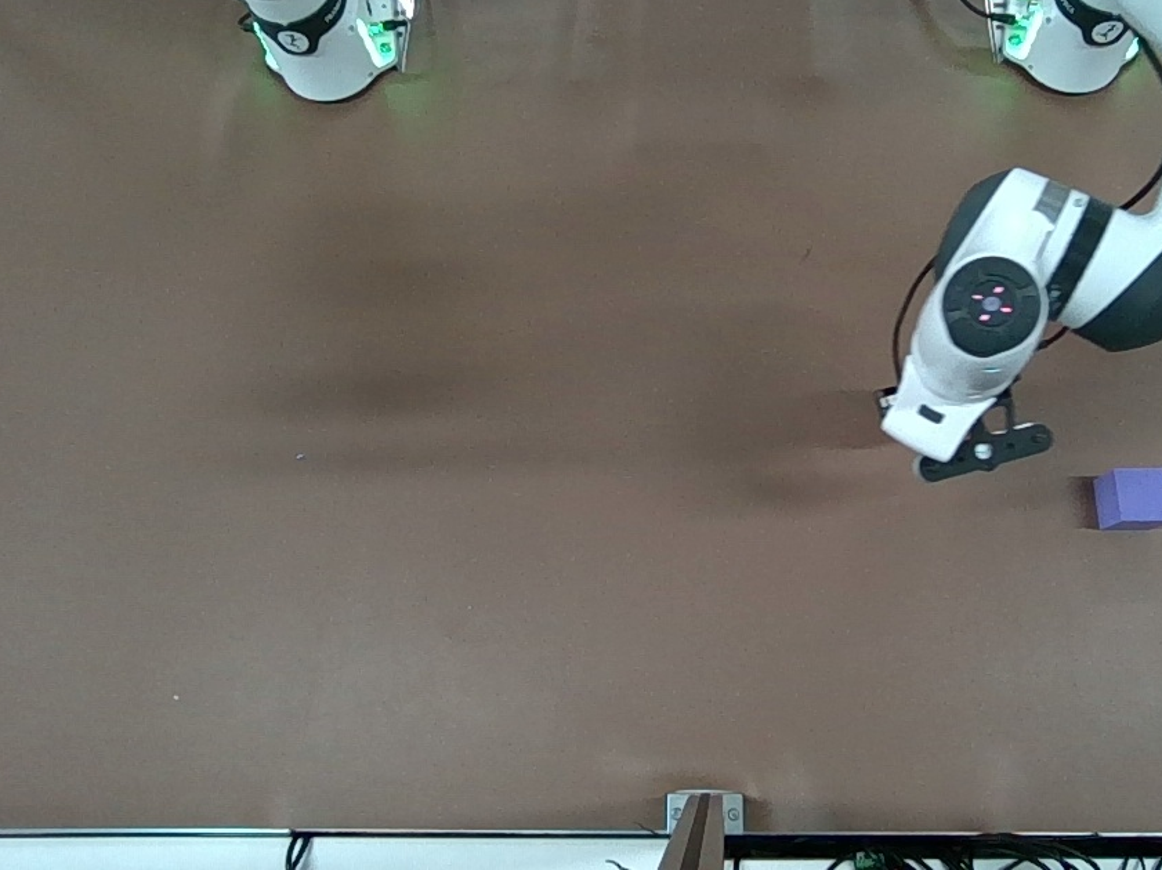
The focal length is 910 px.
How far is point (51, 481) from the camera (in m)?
1.101
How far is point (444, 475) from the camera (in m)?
1.102
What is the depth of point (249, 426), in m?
1.127
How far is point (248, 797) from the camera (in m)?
0.977
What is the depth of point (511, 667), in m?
1.021
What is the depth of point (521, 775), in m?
0.981
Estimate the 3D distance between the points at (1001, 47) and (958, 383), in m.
0.818
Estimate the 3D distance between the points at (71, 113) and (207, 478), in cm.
61.2
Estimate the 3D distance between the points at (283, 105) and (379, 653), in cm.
78.2
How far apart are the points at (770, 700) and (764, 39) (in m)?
0.897
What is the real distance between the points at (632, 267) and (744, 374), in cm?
20.7
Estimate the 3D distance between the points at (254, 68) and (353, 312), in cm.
42.6
